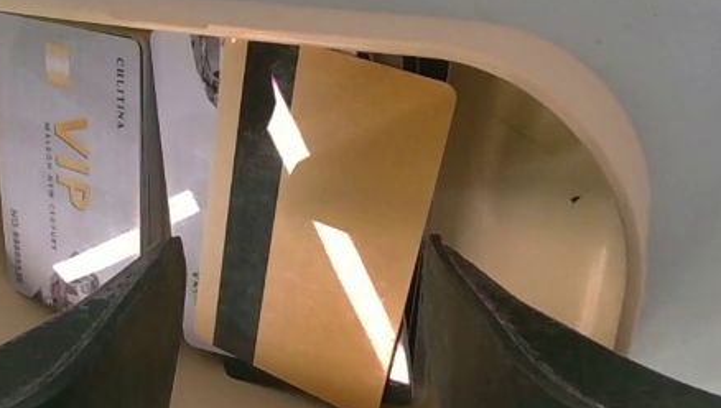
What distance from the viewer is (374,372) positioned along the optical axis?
0.552 ft

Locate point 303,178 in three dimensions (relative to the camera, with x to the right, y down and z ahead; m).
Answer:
(-0.013, -0.006, 0.159)

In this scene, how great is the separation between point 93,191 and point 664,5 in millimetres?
143

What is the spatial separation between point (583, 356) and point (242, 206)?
9.7cm

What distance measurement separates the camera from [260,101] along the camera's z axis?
6.17 inches

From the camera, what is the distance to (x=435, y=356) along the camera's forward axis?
0.456ft

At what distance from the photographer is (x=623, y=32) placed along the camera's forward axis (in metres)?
0.145

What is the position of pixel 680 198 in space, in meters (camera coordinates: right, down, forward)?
(0.066, -0.001, 0.151)

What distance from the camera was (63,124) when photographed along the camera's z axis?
18.2cm

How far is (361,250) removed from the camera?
15.9cm

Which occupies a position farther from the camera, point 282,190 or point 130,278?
point 282,190

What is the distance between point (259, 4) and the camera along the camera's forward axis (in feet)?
0.554

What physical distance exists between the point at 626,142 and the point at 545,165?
0.022 metres

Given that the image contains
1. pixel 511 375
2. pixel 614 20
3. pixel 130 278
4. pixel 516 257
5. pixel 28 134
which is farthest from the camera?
pixel 28 134

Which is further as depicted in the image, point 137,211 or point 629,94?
point 137,211

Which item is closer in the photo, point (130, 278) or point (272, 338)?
point (130, 278)

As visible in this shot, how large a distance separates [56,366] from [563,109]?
0.082m

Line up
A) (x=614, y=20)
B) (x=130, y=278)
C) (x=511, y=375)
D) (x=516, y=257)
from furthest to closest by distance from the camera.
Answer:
(x=516, y=257) > (x=614, y=20) > (x=130, y=278) > (x=511, y=375)

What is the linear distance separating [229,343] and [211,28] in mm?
87

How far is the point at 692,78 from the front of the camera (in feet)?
0.469

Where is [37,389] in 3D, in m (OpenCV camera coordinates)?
(-0.034, 0.020, 0.074)

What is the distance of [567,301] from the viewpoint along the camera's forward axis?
164 mm

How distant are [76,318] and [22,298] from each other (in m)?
0.127
